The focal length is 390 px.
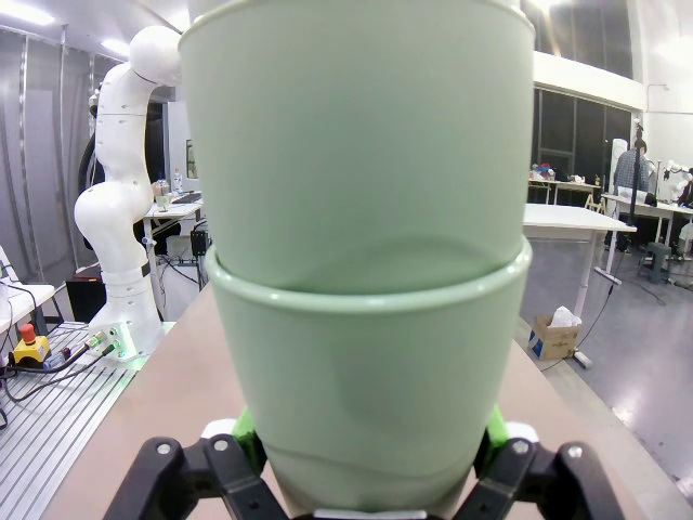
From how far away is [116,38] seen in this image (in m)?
3.38

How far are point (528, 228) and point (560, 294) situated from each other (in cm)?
191.1

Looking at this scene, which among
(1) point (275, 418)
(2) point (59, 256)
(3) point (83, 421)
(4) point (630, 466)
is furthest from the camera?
(2) point (59, 256)

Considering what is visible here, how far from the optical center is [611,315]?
280.4 cm

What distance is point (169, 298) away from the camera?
7.841ft

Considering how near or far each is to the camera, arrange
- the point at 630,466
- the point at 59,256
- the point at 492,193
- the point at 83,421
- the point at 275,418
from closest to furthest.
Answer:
the point at 492,193, the point at 275,418, the point at 83,421, the point at 630,466, the point at 59,256

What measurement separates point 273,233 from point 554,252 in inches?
206.79

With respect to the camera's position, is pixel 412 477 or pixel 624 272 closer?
pixel 412 477

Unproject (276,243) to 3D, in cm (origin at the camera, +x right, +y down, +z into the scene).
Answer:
(-1.2, -0.5, 6.6)

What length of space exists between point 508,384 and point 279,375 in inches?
20.29

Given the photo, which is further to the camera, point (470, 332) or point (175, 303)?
point (175, 303)

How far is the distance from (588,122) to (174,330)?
268.11 inches

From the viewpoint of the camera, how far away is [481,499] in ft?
0.25

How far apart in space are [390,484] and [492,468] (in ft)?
0.09

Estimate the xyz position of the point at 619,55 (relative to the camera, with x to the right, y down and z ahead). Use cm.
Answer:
(433.1, -346.8, 437.5)

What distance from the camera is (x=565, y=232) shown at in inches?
67.90

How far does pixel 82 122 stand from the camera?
3.67 metres

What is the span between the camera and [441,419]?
0.258 ft

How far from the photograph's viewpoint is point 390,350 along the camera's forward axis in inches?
2.67

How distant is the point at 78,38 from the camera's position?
119.32 inches

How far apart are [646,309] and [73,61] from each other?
6592 millimetres

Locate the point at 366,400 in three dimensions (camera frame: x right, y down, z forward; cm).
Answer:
(0.4, 2.5, 7.3)

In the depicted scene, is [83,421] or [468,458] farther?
[83,421]
